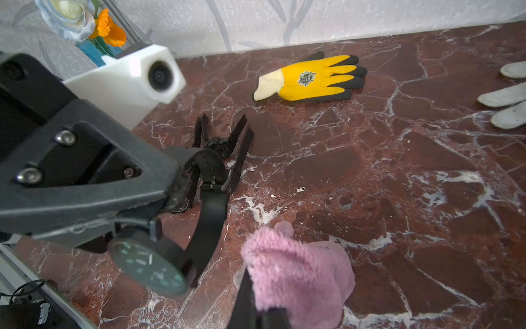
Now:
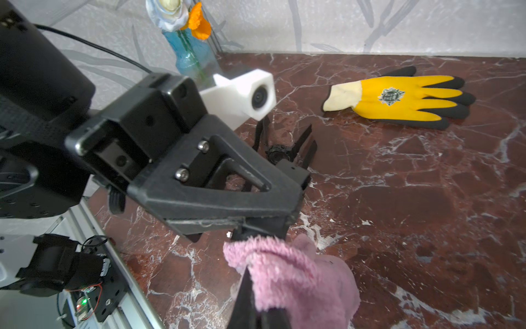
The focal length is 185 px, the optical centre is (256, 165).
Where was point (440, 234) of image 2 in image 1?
[355, 183]
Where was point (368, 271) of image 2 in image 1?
[306, 230]
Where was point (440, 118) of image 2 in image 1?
[344, 90]
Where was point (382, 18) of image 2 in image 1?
[291, 13]
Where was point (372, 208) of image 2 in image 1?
[304, 176]
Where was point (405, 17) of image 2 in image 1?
[308, 11]
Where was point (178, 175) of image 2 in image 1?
moved
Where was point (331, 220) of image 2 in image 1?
[272, 196]
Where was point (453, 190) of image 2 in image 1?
[360, 146]
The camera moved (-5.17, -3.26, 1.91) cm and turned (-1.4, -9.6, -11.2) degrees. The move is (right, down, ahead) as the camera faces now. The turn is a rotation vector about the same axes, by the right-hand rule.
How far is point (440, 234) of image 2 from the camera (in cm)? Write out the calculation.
In image 1: (355, 183)
Lens distortion: small
Without the rotation = (355, 183) rotated by (1.4, 9.6, 11.2) degrees = (393, 204)
Disparity in x = 393 − 440 = -47 px
Pixels from centre = 393 − 256 = 137 px
Depth = (focal length × move right − pixels from centre × move ahead) / disparity = (185 × (-5.17) − 137 × 1.91) / (-47) = (-956.45 − 261.67) / (-47) = -1218.12 / (-47) = 25.9 cm
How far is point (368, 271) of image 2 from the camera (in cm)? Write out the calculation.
In image 1: (306, 230)
Lens distortion: small, but non-square pixels can throw off triangulation
Depth by eye ≈ 26.4 cm
